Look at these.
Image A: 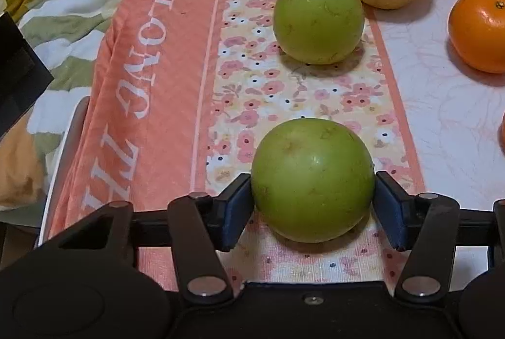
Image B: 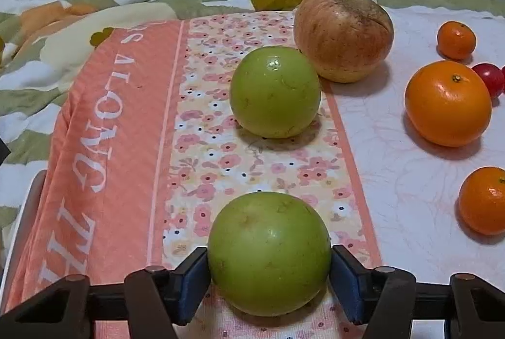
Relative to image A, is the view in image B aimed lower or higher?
higher
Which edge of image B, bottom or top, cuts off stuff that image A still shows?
bottom
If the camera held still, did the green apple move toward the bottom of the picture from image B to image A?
no
